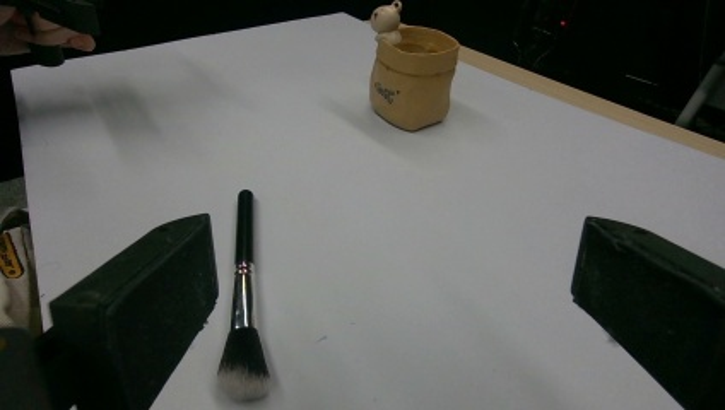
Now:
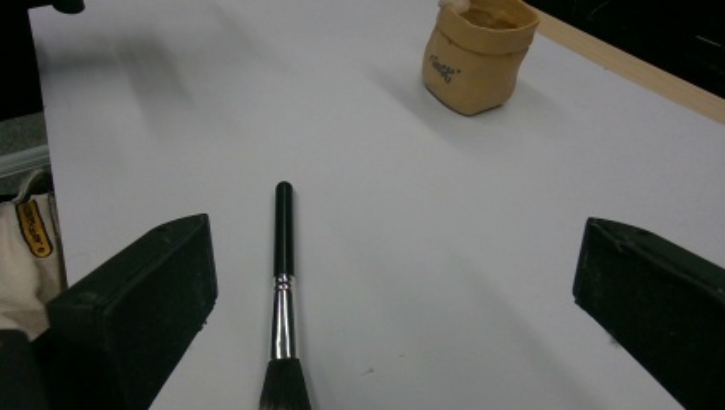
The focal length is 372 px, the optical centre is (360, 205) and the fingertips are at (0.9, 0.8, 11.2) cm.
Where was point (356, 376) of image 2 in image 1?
[313, 343]
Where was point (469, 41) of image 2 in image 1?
[402, 65]
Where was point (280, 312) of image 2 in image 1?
[239, 291]
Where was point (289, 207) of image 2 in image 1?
[250, 211]
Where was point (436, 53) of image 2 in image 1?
[378, 80]
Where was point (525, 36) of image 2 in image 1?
[449, 59]
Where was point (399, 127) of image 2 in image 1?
[350, 144]
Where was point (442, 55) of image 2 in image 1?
[382, 80]
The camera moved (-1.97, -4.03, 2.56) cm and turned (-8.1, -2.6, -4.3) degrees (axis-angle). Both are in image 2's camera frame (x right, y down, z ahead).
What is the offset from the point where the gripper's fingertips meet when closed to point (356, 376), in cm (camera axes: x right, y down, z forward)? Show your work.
Match in image 1: (313, 343)
Lens distortion: small
Corrected for the turn = (313, 343) rotated by (8.1, 2.6, 4.3) degrees = (324, 282)
Parallax in y = 282 - 376 = -94 px
Pixels from centre = 282 - 205 = 77 px
Depth = (focal length * move down - pixels from centre * move ahead) / parallax = (372 * (-4.03) - 77 * 2.56) / (-94) = (-1499.16 - 197.12) / (-94) = -1696.28 / (-94) = 18.0 cm
Right of the camera = (x - centre x) * depth / focal length = (356 - 360) * 18.0 / 372 = -0.2 cm
Down from the camera = (y - centre y) * depth / focal length = (376 - 205) * 18.0 / 372 = 8.3 cm
Offset = (right, down, depth) - fingertips = (-0.2, 8.3, 18.0) - (0.9, 0.8, 11.2) = (-1.1, 7.5, 6.8) cm
Between the fingers? no
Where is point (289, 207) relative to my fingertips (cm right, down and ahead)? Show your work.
Match in image 1: (250, 211)
Lens distortion: small
Corrected for the turn = (250, 211) rotated by (8.1, 2.6, 4.3) degrees = (269, 151)
Parallax in y = 151 - 207 = -56 px
Pixels from centre = 151 - 205 = -54 px
Depth = (focal length * move down - pixels from centre * move ahead) / parallax = (372 * (-4.03) - (-54) * 2.56) / (-56) = (-1499.16 - (-138.24)) / (-56) = -1360.92 / (-56) = 24.3 cm
Right of the camera = (x - centre x) * depth / focal length = (289 - 360) * 24.3 / 372 = -4.6 cm
Down from the camera = (y - centre y) * depth / focal length = (207 - 205) * 24.3 / 372 = 0.1 cm
Offset = (right, down, depth) - fingertips = (-4.6, 0.1, 24.3) - (0.9, 0.8, 11.2) = (-5.5, -0.7, 13.1) cm
Between the fingers? no
